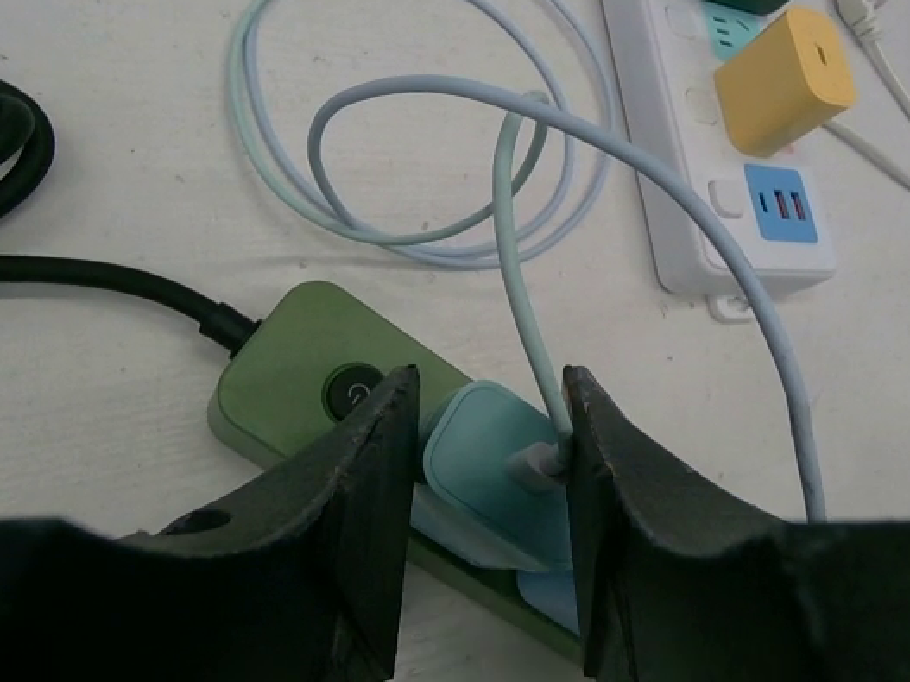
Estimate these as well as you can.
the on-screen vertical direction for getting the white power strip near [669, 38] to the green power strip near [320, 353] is down
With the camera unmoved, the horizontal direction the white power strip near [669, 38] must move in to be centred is left.
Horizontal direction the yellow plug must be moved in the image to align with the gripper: left.
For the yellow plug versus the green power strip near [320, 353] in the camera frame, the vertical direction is up.
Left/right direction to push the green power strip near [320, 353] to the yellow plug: right.
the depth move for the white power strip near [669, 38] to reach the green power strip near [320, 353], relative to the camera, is closer
